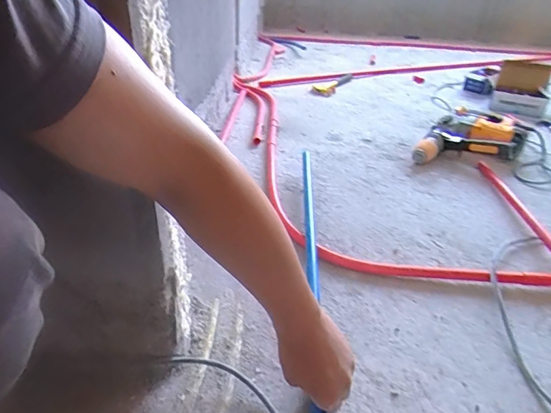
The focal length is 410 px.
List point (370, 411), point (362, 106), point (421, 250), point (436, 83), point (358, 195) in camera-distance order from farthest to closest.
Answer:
1. point (436, 83)
2. point (362, 106)
3. point (358, 195)
4. point (421, 250)
5. point (370, 411)

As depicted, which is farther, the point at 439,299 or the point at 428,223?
the point at 428,223

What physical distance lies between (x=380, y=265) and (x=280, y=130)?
0.708m

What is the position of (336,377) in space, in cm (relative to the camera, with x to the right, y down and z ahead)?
(6.8, 19.1, 45.5)

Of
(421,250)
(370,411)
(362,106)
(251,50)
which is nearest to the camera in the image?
(370,411)

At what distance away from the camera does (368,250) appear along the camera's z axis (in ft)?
2.634

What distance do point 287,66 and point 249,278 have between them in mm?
1888

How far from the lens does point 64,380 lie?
0.535 metres

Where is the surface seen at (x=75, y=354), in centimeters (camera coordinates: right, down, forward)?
(-26.9, 20.0, 54.9)

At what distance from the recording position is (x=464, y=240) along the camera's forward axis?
84.7cm

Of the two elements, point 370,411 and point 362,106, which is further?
point 362,106

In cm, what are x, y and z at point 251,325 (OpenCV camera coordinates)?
(-3.7, 18.6, 63.9)

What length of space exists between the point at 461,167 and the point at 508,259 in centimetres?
36.8

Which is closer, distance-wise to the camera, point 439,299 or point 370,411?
point 370,411

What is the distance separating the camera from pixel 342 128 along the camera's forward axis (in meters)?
1.363

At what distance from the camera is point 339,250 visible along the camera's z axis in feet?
2.648

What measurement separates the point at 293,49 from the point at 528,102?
4.477ft

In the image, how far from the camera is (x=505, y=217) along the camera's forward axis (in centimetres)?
89.8

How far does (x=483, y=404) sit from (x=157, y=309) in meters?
0.442

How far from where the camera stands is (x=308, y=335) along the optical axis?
0.425 metres

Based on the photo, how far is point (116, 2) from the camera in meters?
0.309

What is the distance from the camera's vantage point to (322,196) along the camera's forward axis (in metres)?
0.976

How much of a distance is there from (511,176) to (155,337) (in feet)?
3.269
